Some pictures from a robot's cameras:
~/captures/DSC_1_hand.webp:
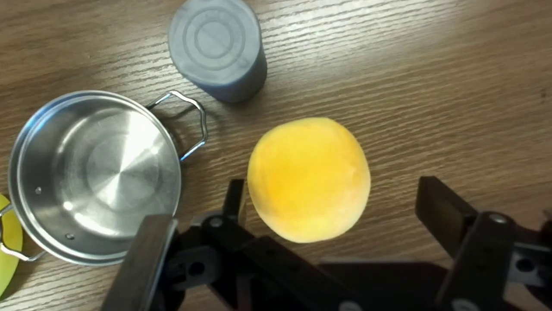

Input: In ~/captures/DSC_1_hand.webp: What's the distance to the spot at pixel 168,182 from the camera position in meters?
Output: 0.209 m.
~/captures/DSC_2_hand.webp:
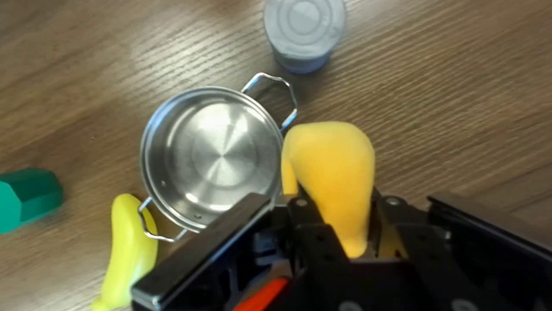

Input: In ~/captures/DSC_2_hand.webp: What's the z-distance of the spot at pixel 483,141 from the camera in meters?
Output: Estimated at 0.232 m.
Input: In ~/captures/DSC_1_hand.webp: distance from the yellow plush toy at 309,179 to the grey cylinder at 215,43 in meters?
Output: Best guess: 0.077 m.
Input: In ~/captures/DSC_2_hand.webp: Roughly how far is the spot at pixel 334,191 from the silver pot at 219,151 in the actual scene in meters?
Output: It's about 0.119 m.
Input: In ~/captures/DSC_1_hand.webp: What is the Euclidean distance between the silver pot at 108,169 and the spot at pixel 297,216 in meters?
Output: It comes to 0.135 m.
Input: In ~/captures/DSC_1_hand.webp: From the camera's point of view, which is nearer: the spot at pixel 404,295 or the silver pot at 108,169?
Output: That's the spot at pixel 404,295.
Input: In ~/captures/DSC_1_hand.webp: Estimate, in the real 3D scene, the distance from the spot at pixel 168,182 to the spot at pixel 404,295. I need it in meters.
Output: That's roughly 0.165 m.
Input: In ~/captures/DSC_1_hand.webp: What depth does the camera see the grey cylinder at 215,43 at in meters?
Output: The grey cylinder at 215,43 sits about 0.142 m away.
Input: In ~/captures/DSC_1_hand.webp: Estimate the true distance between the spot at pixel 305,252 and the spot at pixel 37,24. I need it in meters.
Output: approx 0.237 m
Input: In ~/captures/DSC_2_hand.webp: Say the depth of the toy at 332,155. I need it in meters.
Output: It's roughly 0.157 m from the lens.
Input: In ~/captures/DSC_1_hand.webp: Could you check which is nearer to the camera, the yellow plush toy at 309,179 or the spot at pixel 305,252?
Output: The yellow plush toy at 309,179 is closest.
